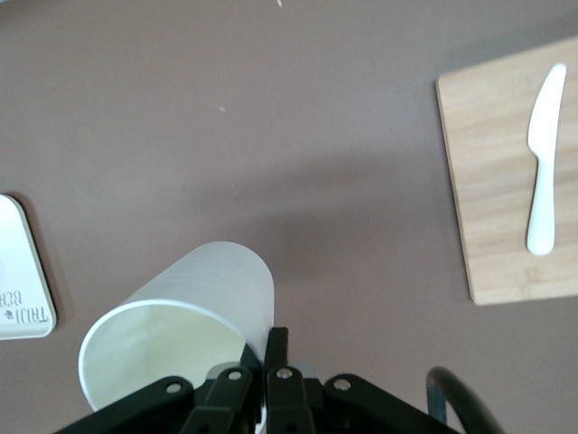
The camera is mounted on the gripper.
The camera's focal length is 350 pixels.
board (x, y):
(497, 181)
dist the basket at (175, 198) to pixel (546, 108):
no basket in this image
which nearer pixel (525, 168) or pixel (527, 384):
pixel (525, 168)
